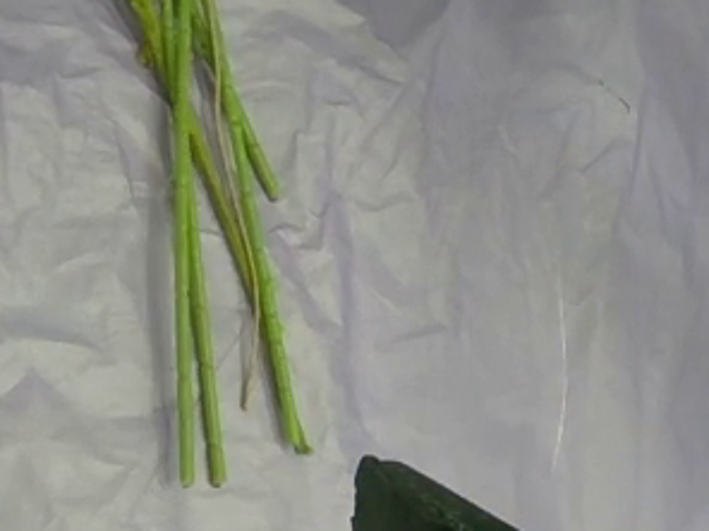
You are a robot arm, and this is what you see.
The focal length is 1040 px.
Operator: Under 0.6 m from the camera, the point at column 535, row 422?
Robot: yes
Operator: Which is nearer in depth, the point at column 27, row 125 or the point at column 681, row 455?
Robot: the point at column 27, row 125
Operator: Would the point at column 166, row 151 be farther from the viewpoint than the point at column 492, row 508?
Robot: no
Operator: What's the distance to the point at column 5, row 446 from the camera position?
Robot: 0.333 m
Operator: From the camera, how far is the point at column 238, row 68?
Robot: 0.415 m
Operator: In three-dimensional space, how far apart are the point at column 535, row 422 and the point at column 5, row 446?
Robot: 0.233 m
